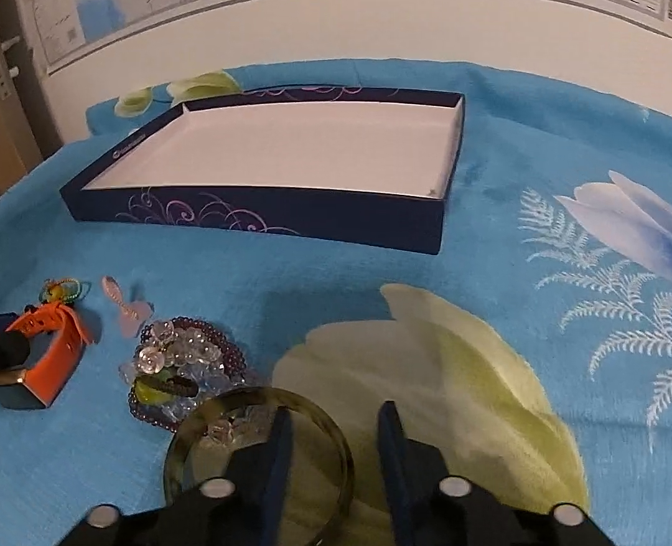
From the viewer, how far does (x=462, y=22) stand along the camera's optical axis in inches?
12.38

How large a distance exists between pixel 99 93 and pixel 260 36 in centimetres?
33.0

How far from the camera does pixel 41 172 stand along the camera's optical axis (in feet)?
1.358

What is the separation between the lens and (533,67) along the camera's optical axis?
316 mm

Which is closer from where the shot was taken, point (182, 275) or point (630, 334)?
point (630, 334)

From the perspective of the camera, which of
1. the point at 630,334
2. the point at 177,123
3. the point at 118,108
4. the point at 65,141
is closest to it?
the point at 630,334

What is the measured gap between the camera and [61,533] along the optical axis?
0.092 meters

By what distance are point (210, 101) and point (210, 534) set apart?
406 mm

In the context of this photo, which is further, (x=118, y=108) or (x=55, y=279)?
(x=118, y=108)

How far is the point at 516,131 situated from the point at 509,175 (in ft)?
0.303

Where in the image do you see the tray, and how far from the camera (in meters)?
(262,216), 0.207 meters

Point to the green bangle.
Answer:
[262, 452]

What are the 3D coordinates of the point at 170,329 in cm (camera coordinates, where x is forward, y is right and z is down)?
(14.4, -6.7, 2.2)

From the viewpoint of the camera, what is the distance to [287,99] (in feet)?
1.128

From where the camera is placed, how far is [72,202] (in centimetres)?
25.6

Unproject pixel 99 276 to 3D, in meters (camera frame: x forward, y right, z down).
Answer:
(0.208, -0.148, -0.002)

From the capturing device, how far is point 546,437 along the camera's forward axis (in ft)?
0.351

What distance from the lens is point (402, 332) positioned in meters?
0.151

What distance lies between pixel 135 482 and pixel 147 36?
554 mm
